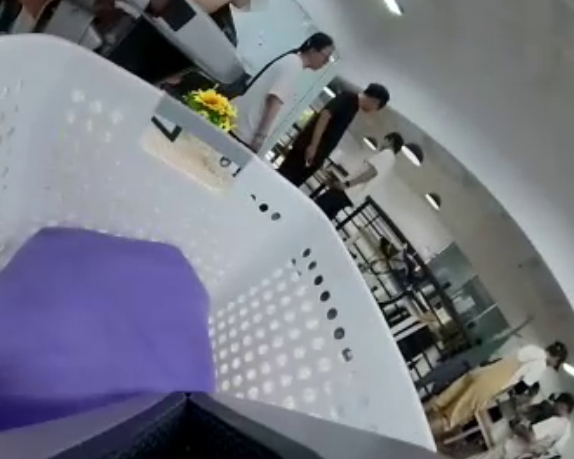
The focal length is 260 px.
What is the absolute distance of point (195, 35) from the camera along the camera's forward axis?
0.152 meters

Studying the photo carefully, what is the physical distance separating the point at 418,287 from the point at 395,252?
0.360 meters

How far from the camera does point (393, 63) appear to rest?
3817 millimetres

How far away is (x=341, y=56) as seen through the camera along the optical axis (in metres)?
4.006

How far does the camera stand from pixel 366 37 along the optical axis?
394.0 cm

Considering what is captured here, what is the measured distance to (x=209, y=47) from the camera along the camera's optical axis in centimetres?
16.2

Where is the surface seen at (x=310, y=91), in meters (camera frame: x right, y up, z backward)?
(0.474, 2.223, -4.234)

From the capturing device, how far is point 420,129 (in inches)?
141.21

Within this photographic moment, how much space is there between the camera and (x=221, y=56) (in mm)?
170

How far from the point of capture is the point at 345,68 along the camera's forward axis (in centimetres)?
426.1

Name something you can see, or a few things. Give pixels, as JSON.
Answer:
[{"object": "purple cloth", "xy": [66, 322]}]

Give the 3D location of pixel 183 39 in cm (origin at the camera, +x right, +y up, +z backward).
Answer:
(-5.9, 13.1, -14.9)
